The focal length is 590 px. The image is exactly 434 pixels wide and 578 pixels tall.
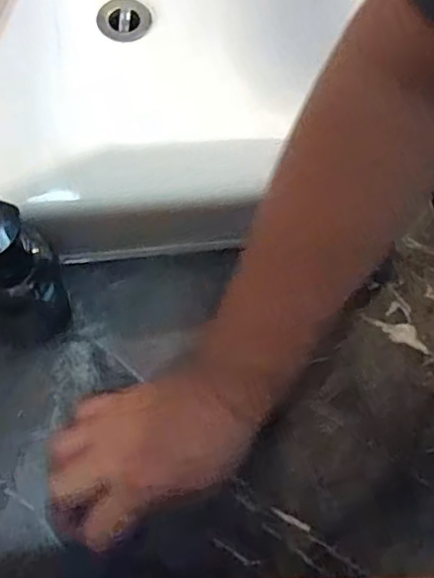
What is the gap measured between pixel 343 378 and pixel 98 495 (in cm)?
20.8

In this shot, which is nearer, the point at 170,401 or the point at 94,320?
the point at 170,401

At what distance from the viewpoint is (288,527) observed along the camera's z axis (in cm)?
45.4

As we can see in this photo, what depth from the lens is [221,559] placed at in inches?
17.24

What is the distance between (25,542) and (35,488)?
0.107 feet

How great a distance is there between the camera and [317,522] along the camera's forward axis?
0.459 m

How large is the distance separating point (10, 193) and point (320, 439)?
0.289m

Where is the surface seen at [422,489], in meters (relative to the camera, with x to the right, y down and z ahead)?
(0.143, 0.138, 0.480)

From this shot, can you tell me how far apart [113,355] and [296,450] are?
150 millimetres

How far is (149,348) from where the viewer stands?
0.474 m

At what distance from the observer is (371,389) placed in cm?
49.2

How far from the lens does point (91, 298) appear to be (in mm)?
473

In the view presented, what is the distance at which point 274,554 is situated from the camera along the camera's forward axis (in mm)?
446

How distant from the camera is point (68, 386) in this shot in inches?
17.78

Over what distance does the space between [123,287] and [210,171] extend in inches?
4.89

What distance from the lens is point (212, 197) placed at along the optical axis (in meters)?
0.421

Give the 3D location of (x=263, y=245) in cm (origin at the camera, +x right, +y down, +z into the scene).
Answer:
(2.5, -2.7, 34.2)

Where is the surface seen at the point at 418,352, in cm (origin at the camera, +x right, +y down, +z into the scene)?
(15.4, 4.4, 50.6)

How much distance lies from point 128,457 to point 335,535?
0.166 meters

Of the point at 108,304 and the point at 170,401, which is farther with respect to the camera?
the point at 108,304
